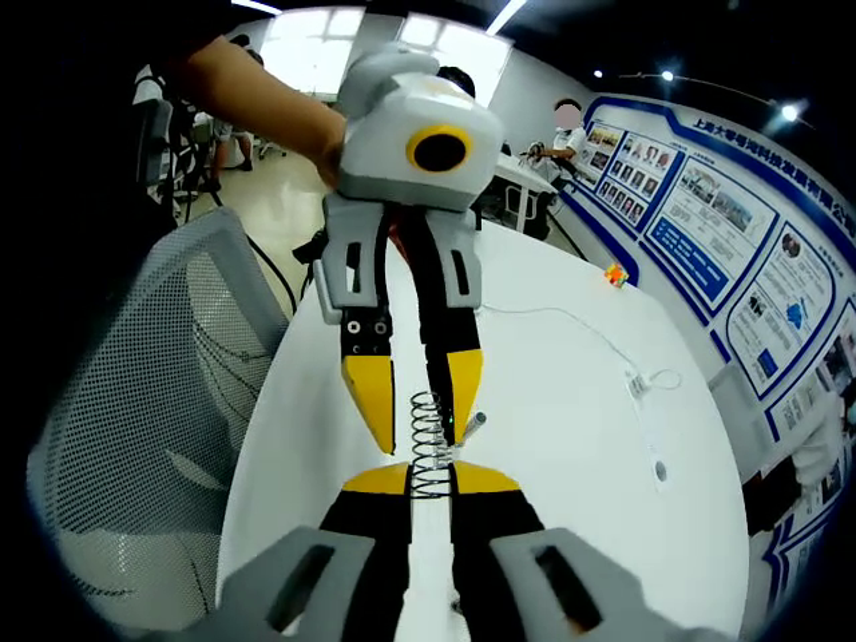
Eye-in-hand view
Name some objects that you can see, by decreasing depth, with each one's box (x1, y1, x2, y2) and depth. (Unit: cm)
- blue white wall poster: [574, 122, 625, 190]; 276.3 cm
- blue white wall poster: [597, 134, 678, 227]; 212.3 cm
- white desk: [495, 154, 558, 233]; 181.8 cm
- colorful puzzle cube: [605, 263, 629, 288]; 76.1 cm
- white desk: [218, 223, 749, 642]; 34.0 cm

